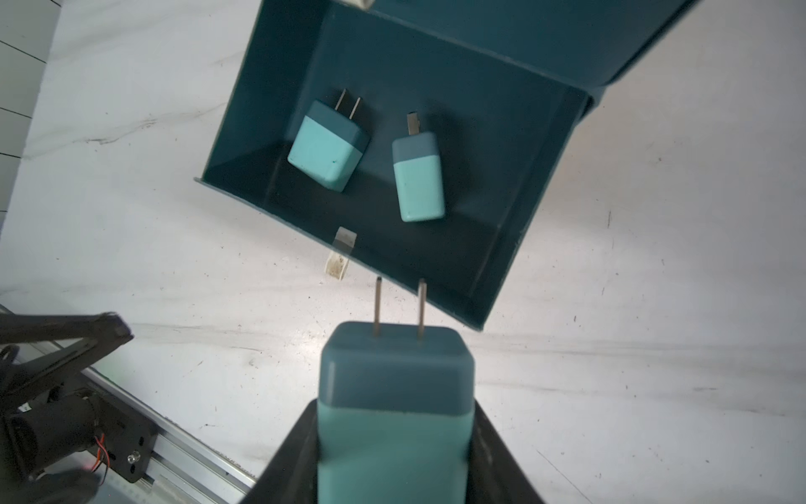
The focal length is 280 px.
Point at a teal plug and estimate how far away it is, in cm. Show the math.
Position in the image: (396, 410)
Endpoints: (319, 390), (473, 390)
Span in pixels = 473 - 319 = 154 px
Physical span ≈ 4.0 cm
Depth = focal length * physical span / span in pixels = 280 * 4.0 / 154 = 7.3 cm
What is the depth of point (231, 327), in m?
0.32
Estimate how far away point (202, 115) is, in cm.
33.3
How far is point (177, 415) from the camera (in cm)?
33.6
